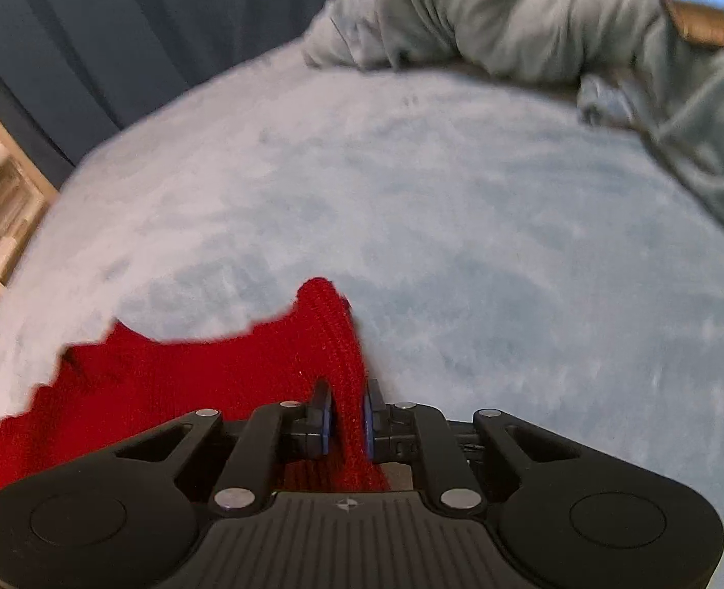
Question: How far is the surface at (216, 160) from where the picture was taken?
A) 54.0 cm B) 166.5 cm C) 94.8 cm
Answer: A)

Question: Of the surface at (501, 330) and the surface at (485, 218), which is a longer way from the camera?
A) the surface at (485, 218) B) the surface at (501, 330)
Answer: A)

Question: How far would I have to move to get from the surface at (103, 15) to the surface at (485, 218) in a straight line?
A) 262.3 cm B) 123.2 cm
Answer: B)

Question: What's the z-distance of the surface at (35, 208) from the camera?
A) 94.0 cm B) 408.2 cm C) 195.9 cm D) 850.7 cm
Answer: A)

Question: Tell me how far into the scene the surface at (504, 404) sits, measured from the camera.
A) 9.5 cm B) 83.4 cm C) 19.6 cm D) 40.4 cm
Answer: C)

